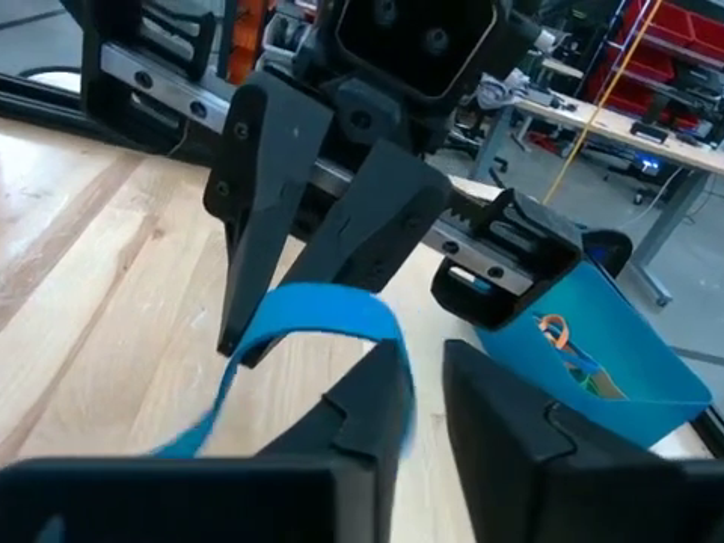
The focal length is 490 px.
Relative to the end effector, the teal bin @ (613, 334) falls on the right.
